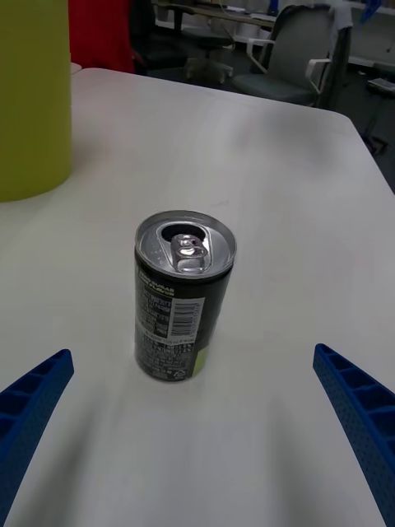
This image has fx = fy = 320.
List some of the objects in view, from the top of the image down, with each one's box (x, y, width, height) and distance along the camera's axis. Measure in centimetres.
red cloth: [68, 0, 66, 73], 73.0 cm
black office chair: [129, 0, 59, 75], 210.7 cm
yellow-green cylindrical container: [0, 0, 71, 201], 29.4 cm
gray office chair: [233, 4, 99, 101], 232.6 cm
gray office chair: [182, 22, 53, 61], 300.7 cm
black soda can: [135, 210, 101, 171], 15.5 cm

